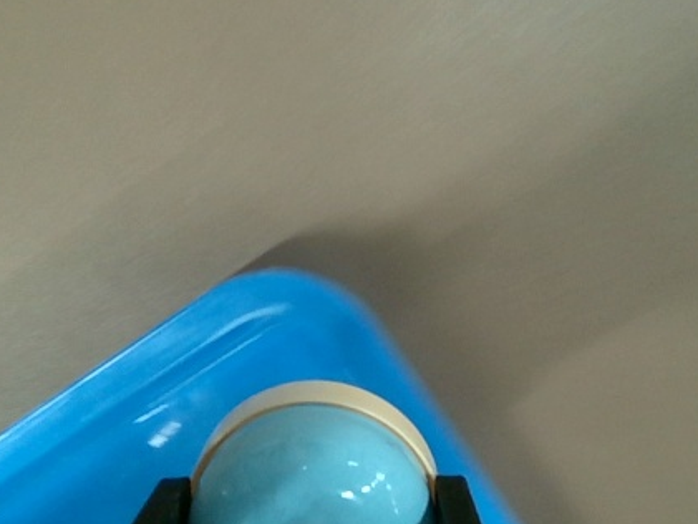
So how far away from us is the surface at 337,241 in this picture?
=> About 0.223 metres.
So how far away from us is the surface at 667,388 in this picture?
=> About 0.228 metres.
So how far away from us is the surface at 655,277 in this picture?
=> About 0.220 metres.
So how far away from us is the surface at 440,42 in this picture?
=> About 0.209 metres.
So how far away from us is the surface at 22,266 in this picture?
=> About 0.231 metres.
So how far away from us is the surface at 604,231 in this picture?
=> About 0.218 metres.
